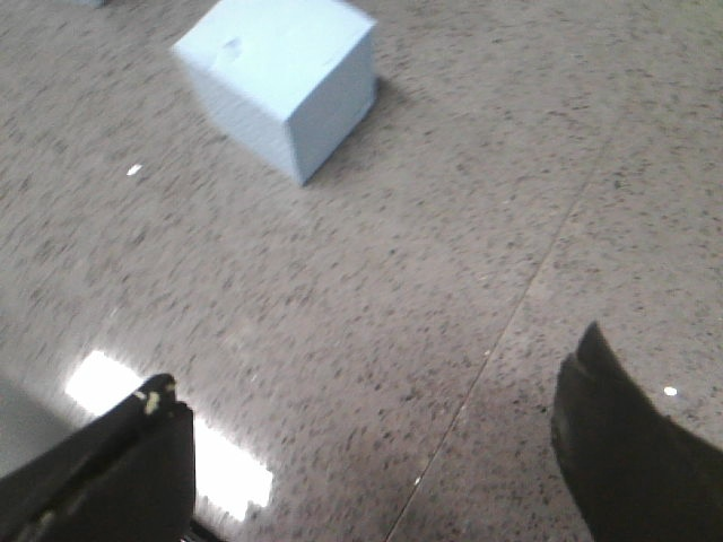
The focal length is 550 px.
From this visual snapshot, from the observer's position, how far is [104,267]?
10.23 inches

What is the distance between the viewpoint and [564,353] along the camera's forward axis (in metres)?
0.25

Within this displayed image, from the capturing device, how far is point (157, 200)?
27.1 centimetres

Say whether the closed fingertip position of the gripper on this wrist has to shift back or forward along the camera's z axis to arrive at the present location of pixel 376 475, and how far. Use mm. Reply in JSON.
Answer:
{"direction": "forward", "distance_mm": 114}

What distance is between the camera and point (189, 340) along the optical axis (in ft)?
0.82

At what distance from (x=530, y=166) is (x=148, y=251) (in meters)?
0.19

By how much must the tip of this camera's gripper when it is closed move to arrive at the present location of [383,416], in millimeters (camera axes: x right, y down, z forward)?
(8, 36, 122)

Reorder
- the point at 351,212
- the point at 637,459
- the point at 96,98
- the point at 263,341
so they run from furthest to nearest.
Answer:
the point at 96,98 → the point at 351,212 → the point at 263,341 → the point at 637,459

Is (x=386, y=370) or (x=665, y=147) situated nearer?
(x=386, y=370)

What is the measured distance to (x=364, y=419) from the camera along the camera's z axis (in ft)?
0.78

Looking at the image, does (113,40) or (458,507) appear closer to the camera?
(458,507)

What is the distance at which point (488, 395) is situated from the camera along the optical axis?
0.24 m

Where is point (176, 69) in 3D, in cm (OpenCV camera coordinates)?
(-9.6, -10.0, 29.6)

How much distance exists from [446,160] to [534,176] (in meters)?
0.04

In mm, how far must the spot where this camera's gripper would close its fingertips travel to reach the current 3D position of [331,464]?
128

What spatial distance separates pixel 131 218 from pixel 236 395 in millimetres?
100

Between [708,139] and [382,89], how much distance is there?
16.7 centimetres

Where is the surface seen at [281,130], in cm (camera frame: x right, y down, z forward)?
(-3.1, -5.2, 22.6)

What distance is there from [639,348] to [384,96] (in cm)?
17.2

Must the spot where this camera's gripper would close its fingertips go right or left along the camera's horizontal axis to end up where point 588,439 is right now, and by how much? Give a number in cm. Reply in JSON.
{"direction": "right", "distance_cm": 3.8}

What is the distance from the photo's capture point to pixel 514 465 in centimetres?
23.2

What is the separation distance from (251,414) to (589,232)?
17.7cm

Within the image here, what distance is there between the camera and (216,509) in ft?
0.74

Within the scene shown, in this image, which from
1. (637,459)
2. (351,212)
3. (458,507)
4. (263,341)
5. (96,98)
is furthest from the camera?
(96,98)

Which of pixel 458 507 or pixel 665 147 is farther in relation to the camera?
pixel 665 147

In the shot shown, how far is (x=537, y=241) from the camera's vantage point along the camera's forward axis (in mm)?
265

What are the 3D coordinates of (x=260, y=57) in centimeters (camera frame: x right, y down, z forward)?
(-4.0, -8.1, 22.7)
